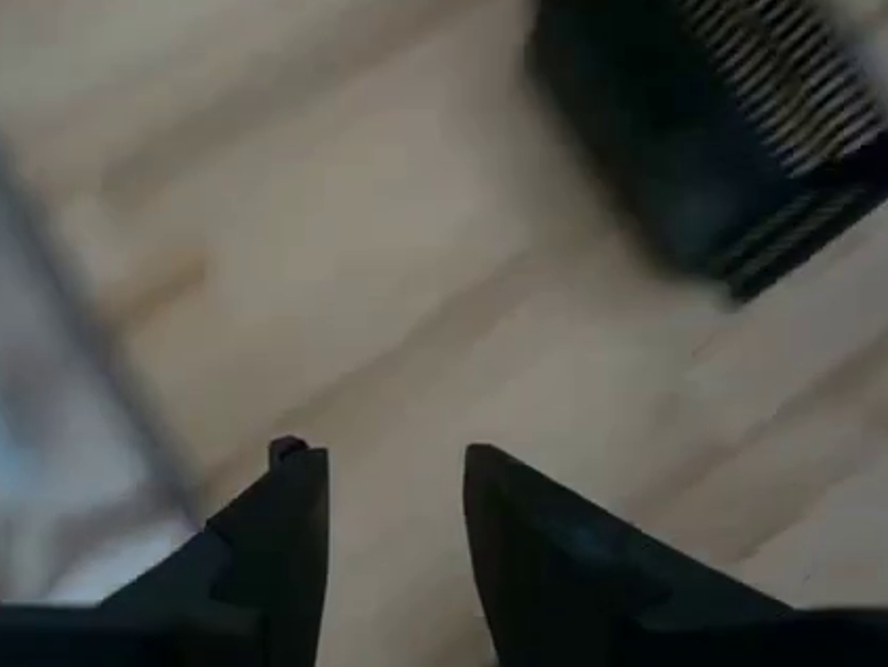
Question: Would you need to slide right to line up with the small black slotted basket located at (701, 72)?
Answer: Yes.

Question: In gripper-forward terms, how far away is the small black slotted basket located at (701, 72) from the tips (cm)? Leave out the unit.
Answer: 21.5

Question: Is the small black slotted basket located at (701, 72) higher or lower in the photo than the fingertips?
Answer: Higher.

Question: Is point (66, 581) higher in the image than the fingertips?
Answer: No.

